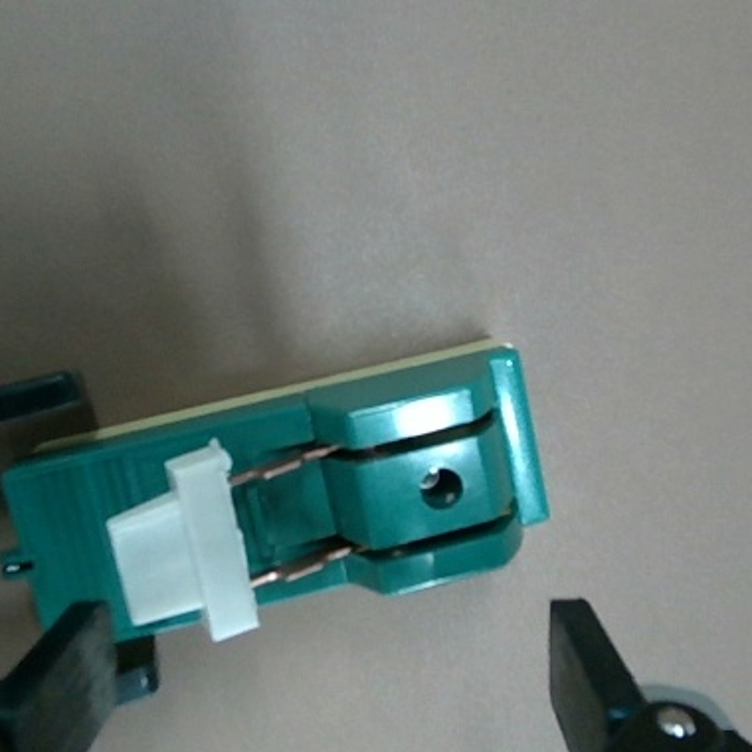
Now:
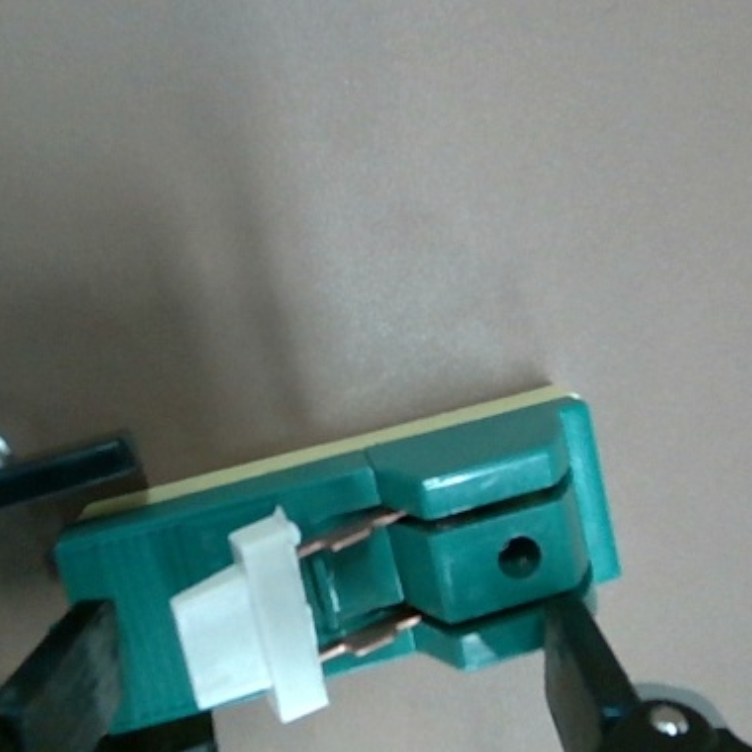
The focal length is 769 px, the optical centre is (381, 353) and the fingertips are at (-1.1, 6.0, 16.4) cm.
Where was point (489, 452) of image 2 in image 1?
[418, 389]
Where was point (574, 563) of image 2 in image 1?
[496, 496]
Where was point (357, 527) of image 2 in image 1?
[289, 459]
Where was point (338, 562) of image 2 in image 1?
[272, 494]
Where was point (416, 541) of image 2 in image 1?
[345, 472]
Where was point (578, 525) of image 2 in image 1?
[505, 465]
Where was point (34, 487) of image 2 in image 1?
out of view
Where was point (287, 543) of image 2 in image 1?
[219, 469]
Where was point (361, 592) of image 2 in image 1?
[295, 524]
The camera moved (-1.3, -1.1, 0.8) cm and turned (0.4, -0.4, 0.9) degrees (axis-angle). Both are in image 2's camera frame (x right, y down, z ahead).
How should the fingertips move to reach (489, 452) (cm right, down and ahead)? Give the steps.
Same point in image 1: (418, 389)
Lens distortion: small
With the camera's turn undone = (418, 389) rotated by (-0.4, 0.4, -0.9) degrees = (424, 394)
Shift in x = 424 − 489 = -65 px
Pixels from centre = 424 − 381 = 43 px
Depth = (focal length × move right − pixels from centre × move ahead) ÷ shift = (769 × (-1.3) − 43 × 0.8) ÷ (-65) = (-999.7 − 34.4) ÷ (-65) = -1034.1 ÷ (-65) = 15.9 cm
Right of the camera = (x − centre x) × depth ÷ focal length = (489 − 381) × 15.9 ÷ 769 = 2.2 cm
Down from the camera = (y − centre y) × depth ÷ focal length = (452 − 353) × 15.9 ÷ 769 = 2.0 cm
From the fingertips = (right, down, depth) − fingertips = (2.2, 2.0, 15.9) − (-1.1, 6.0, 16.4) = (3.3, -4.0, -0.5) cm
Would the fingertips close on that exact spot? no
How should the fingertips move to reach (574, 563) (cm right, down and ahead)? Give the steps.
Same point in image 1: (496, 496)
Lens distortion: small
With the camera's turn undone = (496, 496) rotated by (-0.4, 0.4, -0.9) degrees = (504, 500)
Shift in x = 504 − 574 = -70 px
Pixels from centre = 504 − 381 = 123 px
Depth = (focal length × move right − pixels from centre × move ahead) ÷ shift = (769 × (-1.3) − 123 × 0.8) ÷ (-70) = (-999.7 − 98.4) ÷ (-70) = -1098.1 ÷ (-70) = 15.7 cm
Right of the camera = (x − centre x) × depth ÷ focal length = (574 − 381) × 15.7 ÷ 769 = 3.9 cm
Down from the camera = (y − centre y) × depth ÷ focal length = (563 − 353) × 15.7 ÷ 769 = 4.3 cm
From the fingertips = (right, down, depth) − fingertips = (3.9, 4.3, 15.7) − (-1.1, 6.0, 16.4) = (5.0, -1.7, -0.7) cm
Would the fingertips close on that exact spot? no
